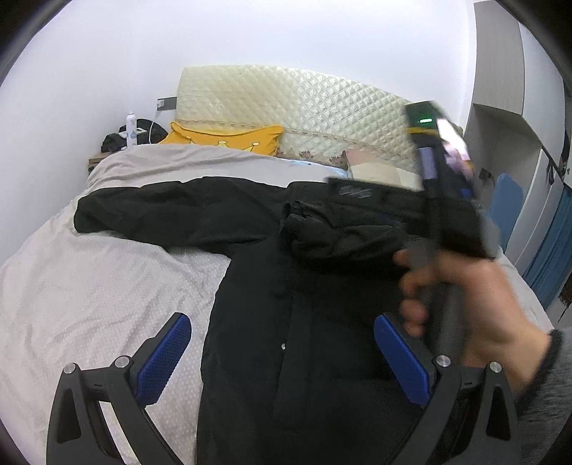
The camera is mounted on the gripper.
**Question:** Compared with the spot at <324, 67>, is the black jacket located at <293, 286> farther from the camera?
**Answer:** No

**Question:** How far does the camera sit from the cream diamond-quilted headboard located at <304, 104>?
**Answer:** 0.954 m

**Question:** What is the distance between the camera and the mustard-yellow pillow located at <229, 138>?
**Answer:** 0.927 m

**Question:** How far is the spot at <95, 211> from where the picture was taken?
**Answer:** 0.338 m

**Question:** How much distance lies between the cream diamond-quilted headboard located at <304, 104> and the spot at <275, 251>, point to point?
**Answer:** 0.980 m

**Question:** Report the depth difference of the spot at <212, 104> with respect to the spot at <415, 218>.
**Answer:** 0.840 m

